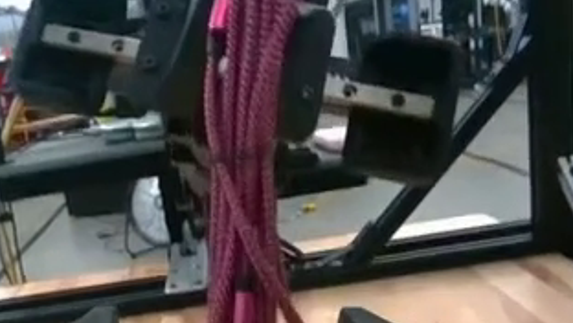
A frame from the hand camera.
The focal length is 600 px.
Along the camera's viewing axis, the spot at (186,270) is 29 in out.
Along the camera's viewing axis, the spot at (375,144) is 11 in out.
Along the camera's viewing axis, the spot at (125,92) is 10 in out.
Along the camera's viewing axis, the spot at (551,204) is 28 in out.
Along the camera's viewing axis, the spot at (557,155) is 28 in out.
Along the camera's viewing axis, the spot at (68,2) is 10 in out.
